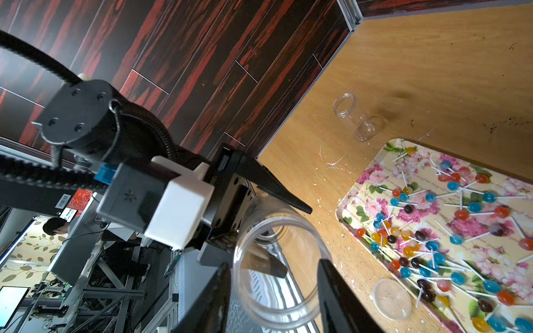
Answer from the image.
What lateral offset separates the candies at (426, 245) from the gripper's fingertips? right: 252 millimeters
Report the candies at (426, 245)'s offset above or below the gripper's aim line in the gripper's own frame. down: 156 millimeters
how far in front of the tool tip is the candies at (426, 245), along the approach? 155 millimeters
